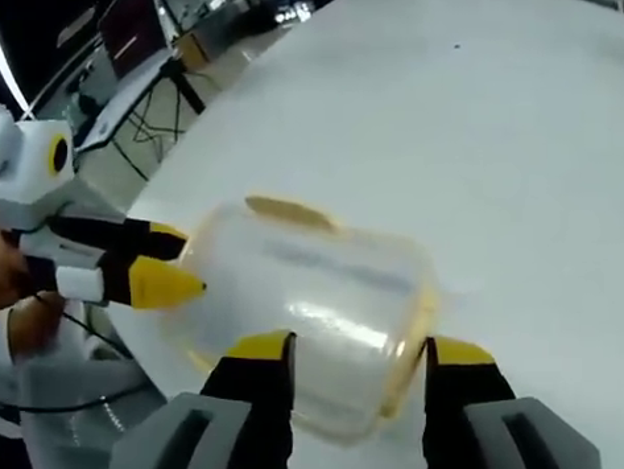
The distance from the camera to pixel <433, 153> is 23.8 cm.
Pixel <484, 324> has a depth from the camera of 15.4 cm.
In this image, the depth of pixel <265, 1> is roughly 358.2 cm.
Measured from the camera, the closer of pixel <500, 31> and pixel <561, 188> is pixel <561, 188>.
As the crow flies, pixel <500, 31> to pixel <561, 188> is 36.9 cm.
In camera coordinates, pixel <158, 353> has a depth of 25.9 cm.
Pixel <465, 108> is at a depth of 25.0 cm.
